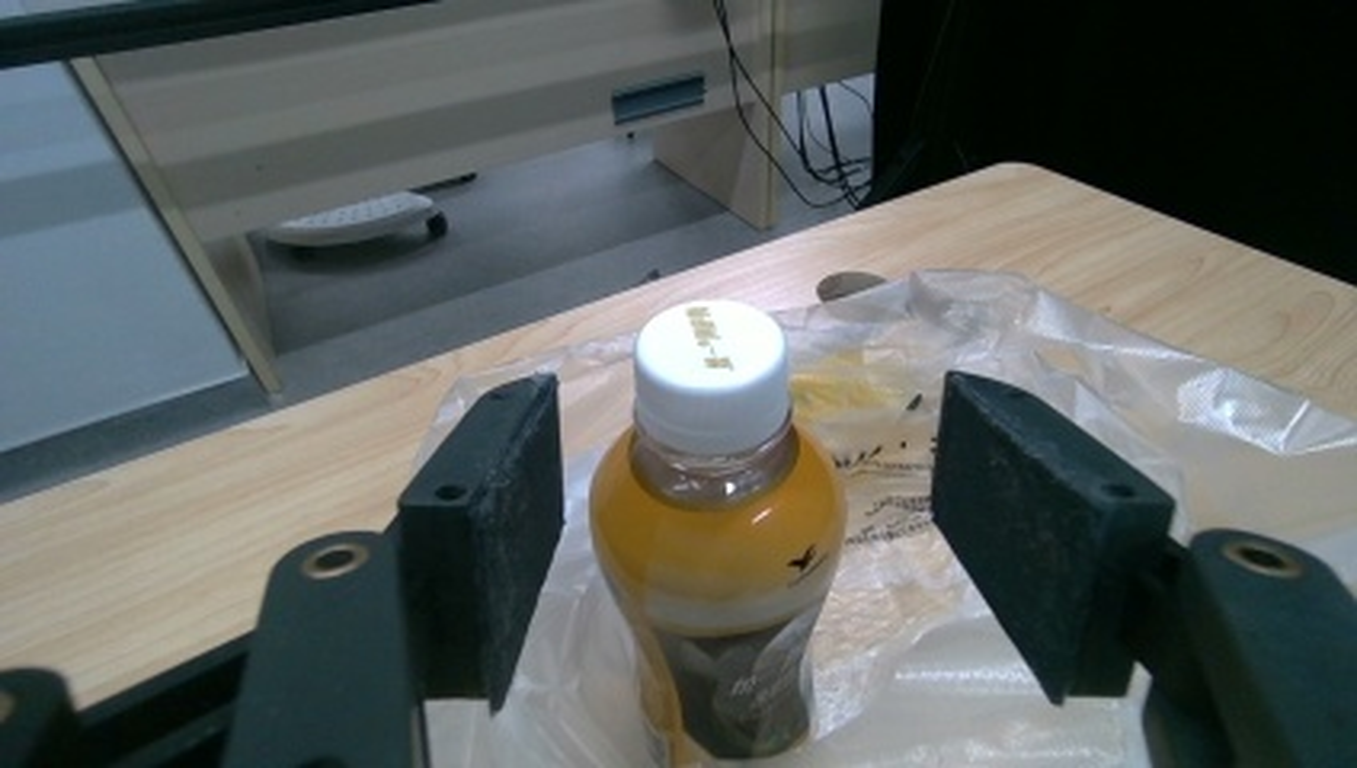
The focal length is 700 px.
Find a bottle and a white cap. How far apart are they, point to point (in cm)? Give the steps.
Bottle: pixel (715, 491), depth ≈ 13.7 cm
White cap: pixel (715, 398), depth ≈ 12.4 cm
Difference across the image ≈ 1.9 cm
Depth difference = 13.7 - 12.4 = 1.3 cm
Straight-line distance = √(difference across the image² + depth difference²) = √(1.9² + 1.3²) = 2.3 cm
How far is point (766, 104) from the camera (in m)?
1.538
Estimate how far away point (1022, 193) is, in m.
0.531
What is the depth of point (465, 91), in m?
1.228
